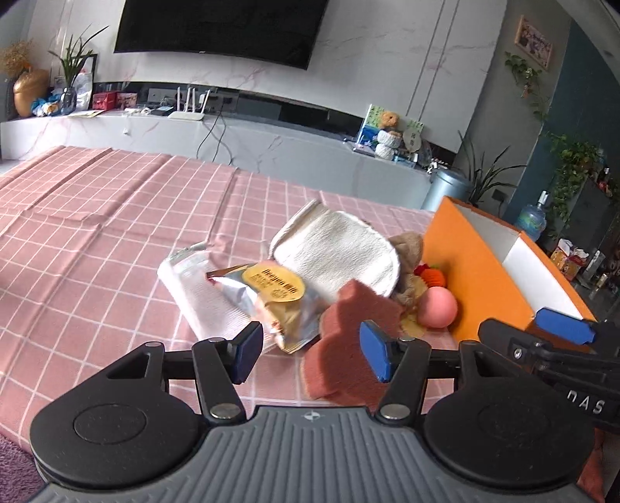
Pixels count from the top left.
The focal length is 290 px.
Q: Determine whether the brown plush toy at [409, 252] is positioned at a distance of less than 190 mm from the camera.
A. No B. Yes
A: A. No
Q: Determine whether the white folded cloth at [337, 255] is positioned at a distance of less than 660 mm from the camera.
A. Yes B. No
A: A. Yes
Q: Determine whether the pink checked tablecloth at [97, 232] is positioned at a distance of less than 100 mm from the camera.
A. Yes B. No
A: B. No
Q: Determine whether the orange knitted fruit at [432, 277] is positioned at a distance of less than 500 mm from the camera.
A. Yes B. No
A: A. Yes
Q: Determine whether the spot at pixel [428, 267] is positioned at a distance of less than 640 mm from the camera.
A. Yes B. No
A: A. Yes
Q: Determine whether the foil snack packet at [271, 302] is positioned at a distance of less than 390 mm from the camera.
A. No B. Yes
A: B. Yes
